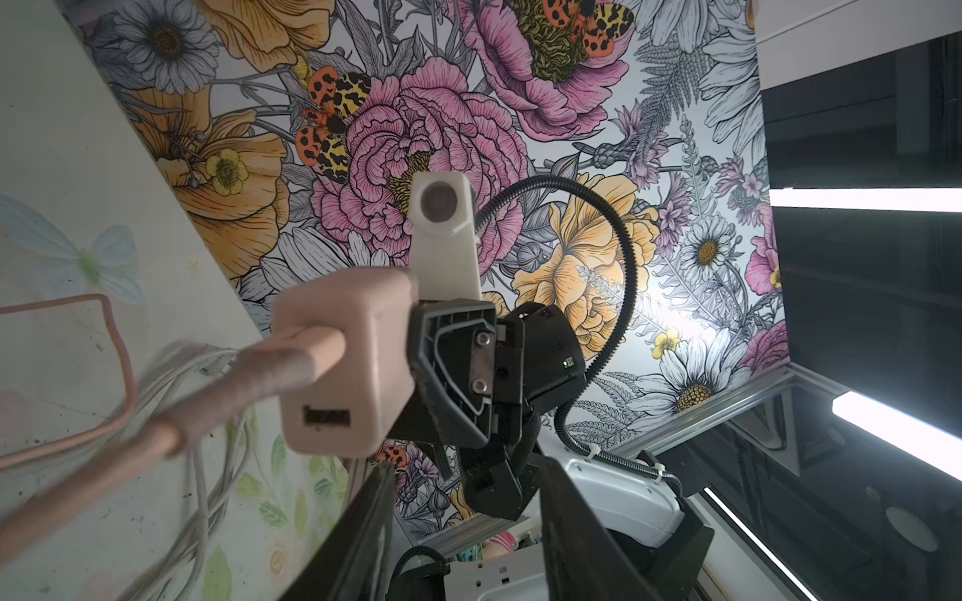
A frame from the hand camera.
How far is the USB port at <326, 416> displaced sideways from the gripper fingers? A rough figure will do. Left by 3 centimeters.
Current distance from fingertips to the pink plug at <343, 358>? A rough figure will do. 5 centimeters.
